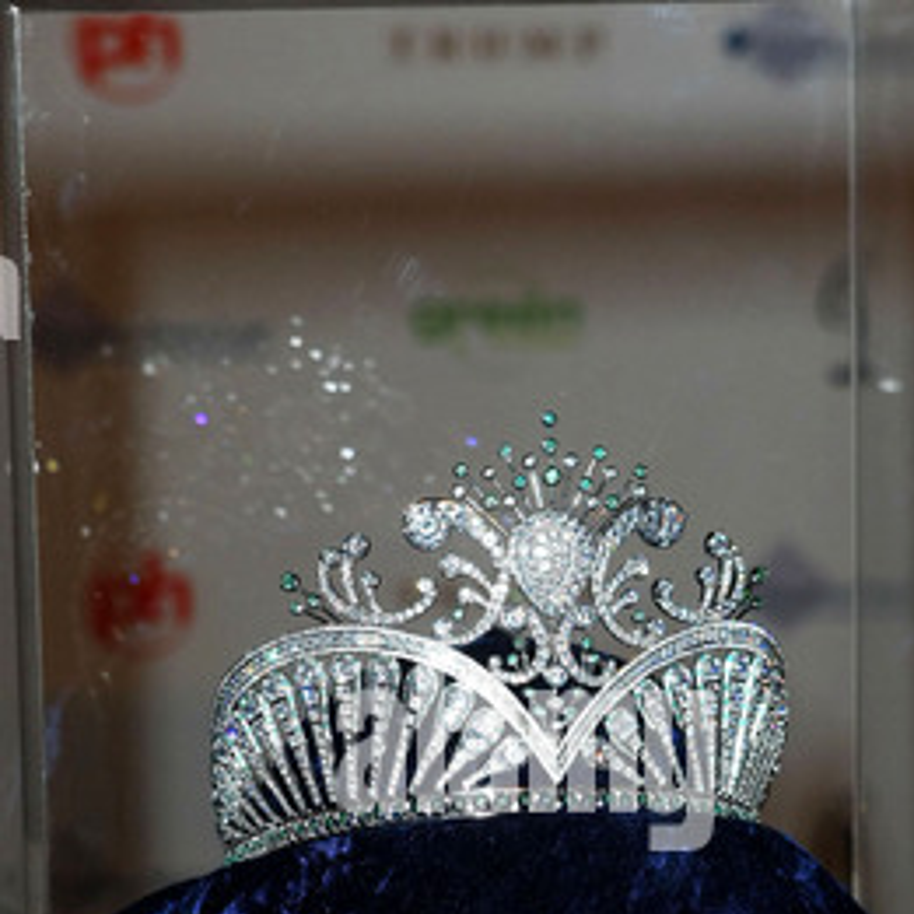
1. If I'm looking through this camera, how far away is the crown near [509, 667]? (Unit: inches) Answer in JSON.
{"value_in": 40.5}
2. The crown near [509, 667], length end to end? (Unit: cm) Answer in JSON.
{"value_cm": 16.7}
